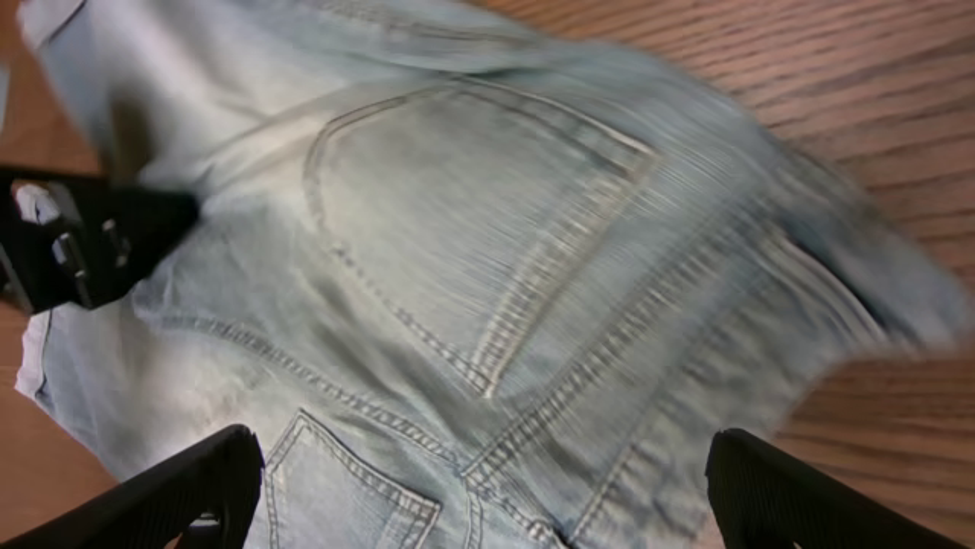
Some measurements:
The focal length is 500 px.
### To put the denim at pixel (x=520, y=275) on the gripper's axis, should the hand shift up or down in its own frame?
down

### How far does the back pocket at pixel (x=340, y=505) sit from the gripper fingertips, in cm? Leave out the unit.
24.6

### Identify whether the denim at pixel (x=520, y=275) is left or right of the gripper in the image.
right

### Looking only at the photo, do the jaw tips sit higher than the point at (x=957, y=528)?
yes

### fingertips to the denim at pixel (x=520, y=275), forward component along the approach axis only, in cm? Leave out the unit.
13.0

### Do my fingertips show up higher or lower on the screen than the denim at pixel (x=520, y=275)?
lower

